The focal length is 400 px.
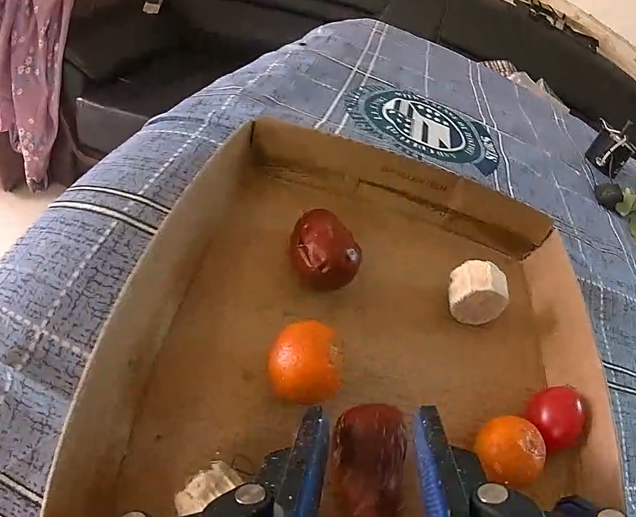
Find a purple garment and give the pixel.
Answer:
(24,42)

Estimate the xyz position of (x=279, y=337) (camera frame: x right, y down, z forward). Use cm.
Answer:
(-1.4, 2.8, 13.8)

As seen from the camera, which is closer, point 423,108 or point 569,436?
point 569,436

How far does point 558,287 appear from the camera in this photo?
0.204 m

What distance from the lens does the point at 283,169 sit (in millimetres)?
231

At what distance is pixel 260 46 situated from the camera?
119.9 centimetres

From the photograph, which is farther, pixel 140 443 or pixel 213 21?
pixel 213 21

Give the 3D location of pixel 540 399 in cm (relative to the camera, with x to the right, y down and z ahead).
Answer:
(10.1, 6.3, 15.2)

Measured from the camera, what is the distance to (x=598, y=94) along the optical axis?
1009mm

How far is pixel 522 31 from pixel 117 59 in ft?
4.092

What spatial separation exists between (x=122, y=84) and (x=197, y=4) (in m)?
0.450

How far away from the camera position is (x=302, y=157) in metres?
0.227

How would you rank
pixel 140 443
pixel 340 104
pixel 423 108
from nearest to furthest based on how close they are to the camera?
pixel 140 443 < pixel 340 104 < pixel 423 108

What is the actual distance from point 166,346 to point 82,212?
95 mm

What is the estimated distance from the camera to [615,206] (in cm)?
36.2

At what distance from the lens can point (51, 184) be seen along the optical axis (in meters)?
1.174

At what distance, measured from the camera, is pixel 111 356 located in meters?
0.116

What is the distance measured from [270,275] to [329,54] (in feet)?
1.058
